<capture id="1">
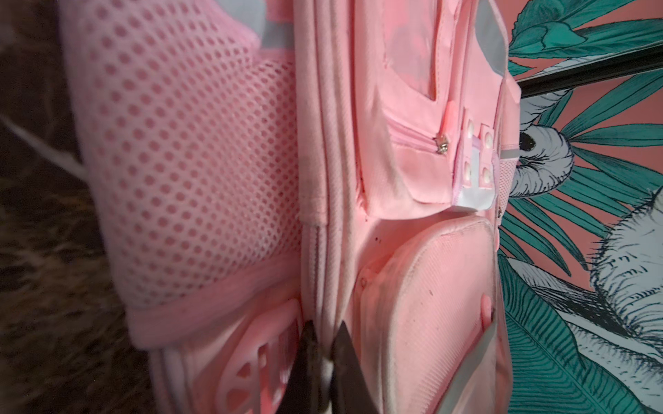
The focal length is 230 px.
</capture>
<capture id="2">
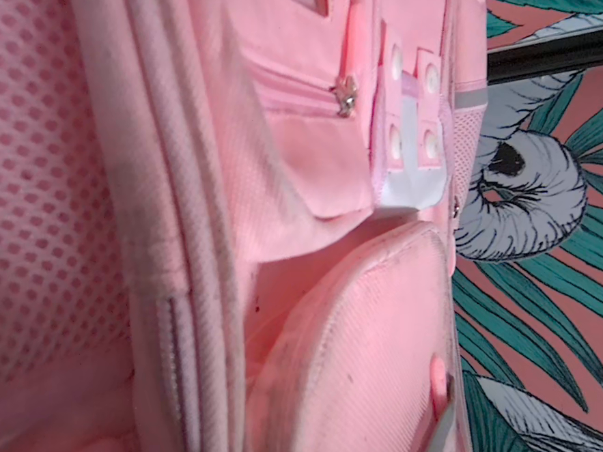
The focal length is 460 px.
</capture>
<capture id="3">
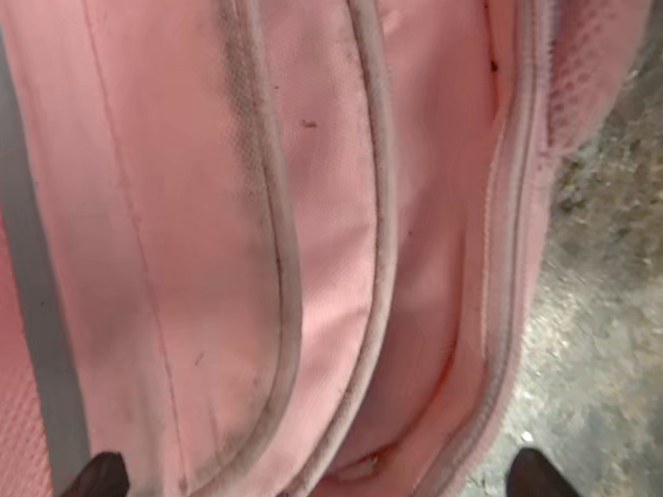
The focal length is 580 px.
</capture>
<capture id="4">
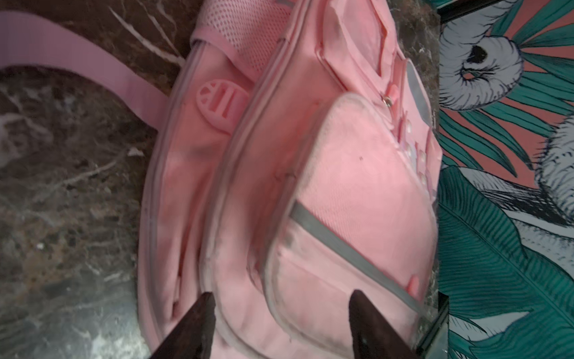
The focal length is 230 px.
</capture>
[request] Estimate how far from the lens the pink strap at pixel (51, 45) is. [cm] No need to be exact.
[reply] 12 cm.
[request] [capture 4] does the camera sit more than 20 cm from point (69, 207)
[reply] Nope.
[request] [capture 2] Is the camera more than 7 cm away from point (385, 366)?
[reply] Yep.
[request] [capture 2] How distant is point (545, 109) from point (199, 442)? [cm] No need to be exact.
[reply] 66 cm.
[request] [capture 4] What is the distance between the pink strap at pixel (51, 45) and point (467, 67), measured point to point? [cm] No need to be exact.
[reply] 77 cm.
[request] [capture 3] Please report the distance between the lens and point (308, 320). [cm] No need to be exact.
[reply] 13 cm.
